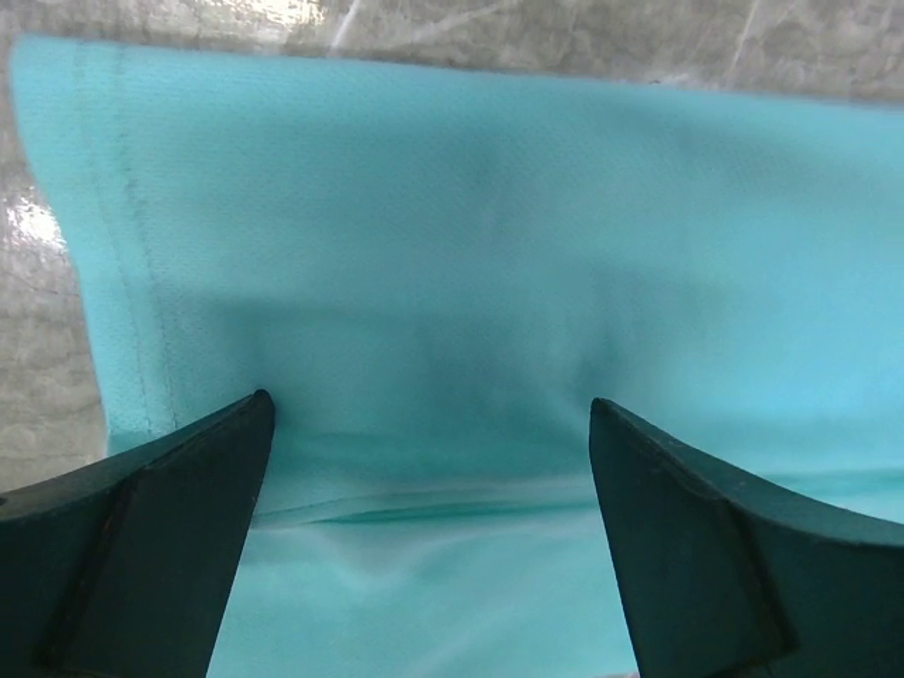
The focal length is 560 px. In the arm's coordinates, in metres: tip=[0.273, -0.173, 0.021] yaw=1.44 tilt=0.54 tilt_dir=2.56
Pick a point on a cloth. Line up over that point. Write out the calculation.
Cloth: at (441, 257)
Spot straight below the gripper: (421, 392)
Error right in the picture ≈ 0.006 m
Error up in the picture ≈ 0.039 m
Picture right, in the arm's axes = (cos(yaw), sin(yaw)) = (cos(1.44), sin(1.44)) = (0.130, 0.991)
Picture up, in the arm's axes = (-sin(yaw), cos(yaw)) = (-0.991, 0.130)
Move = error right × picture right + error up × picture up = 0.006 × (0.130, 0.991) + 0.039 × (-0.991, 0.130) = (-0.038, 0.011) m
New position = tip + move = (0.273, -0.173) + (-0.038, 0.011) = (0.235, -0.162) m
Distance to move = √((-0.038)² + 0.011²) = 0.040 m
Lined up already (within 0.02 m)? 0.040 ≥ 0.02, so no
